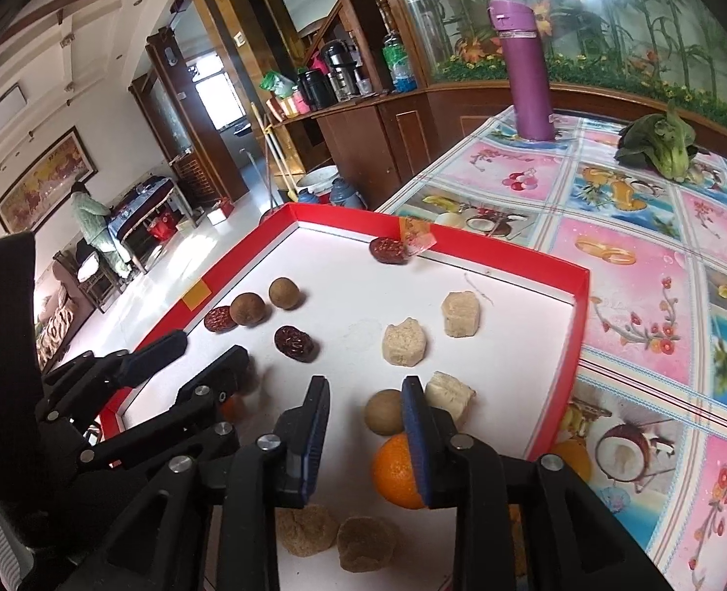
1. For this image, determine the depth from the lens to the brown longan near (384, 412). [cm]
12.6 centimeters
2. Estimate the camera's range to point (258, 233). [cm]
26.3 centimeters
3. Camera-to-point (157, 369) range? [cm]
14.2 centimeters
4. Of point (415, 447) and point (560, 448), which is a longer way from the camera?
point (560, 448)
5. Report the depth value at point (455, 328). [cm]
15.9 centimeters
